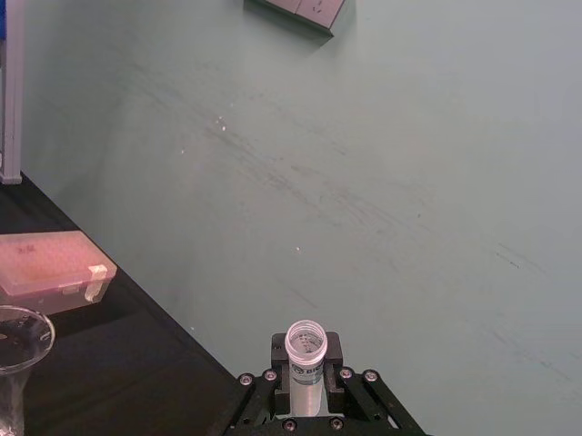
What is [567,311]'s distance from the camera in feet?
1.909

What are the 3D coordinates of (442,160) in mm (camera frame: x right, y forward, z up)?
(283, 658, 108)

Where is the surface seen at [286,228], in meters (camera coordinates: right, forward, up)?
(-0.005, 0.803, -0.022)

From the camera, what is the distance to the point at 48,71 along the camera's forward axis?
3.660ft

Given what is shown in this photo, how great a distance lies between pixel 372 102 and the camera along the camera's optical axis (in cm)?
70.8

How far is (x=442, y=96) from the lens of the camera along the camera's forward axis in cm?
65.3

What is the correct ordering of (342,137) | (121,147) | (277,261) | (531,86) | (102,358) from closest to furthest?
(102,358)
(531,86)
(342,137)
(277,261)
(121,147)

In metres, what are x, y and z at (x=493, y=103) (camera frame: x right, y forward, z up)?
(0.356, 0.618, 0.202)

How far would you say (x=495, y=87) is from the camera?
0.616 meters

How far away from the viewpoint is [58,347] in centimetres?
36.3

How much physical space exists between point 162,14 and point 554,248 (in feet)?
3.309

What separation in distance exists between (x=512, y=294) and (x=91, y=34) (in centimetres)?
123.6

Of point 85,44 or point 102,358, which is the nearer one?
point 102,358

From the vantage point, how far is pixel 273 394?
0.421ft

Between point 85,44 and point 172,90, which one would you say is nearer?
point 172,90

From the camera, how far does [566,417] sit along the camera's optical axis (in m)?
0.591

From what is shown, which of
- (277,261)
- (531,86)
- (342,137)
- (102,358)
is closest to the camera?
(102,358)

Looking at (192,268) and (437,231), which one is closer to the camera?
(437,231)

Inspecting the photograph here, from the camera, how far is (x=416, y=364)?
0.697 metres

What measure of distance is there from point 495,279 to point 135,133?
916mm

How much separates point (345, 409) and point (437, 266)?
595 millimetres

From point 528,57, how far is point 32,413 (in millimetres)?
813

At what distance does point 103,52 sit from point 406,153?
890 millimetres
